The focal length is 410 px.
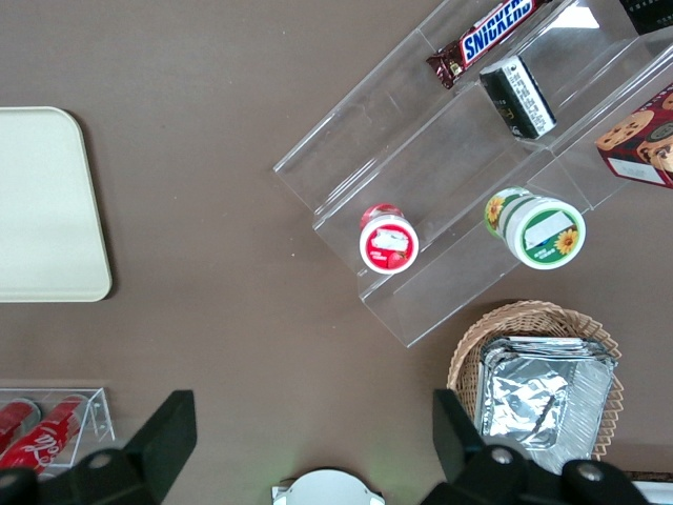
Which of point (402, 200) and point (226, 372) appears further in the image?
point (226, 372)

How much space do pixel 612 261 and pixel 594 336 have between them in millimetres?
110

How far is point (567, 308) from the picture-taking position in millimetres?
577

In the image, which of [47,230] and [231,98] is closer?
[231,98]

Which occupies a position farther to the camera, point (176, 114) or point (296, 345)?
point (296, 345)

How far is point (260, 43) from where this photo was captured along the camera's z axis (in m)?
0.484

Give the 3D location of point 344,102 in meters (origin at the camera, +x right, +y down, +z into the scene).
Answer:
(0.004, -0.187, 0.502)

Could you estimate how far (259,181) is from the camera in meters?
0.535

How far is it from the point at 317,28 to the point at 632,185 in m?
0.448

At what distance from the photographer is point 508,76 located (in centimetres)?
35.7

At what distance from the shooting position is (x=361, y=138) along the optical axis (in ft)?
1.688

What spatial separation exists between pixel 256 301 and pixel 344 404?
218 mm

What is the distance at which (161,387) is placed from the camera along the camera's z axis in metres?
0.637

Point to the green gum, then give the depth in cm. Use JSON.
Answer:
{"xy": [539, 228], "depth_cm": 30.8}

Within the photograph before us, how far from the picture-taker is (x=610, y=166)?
36.6 centimetres

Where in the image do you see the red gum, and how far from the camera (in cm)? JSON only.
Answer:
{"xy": [387, 240], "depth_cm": 37.6}

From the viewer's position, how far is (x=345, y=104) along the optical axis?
0.503m

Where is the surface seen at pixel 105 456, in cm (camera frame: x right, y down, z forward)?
(-5.7, 4.9, 9.6)

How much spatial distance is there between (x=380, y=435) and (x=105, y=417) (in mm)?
445
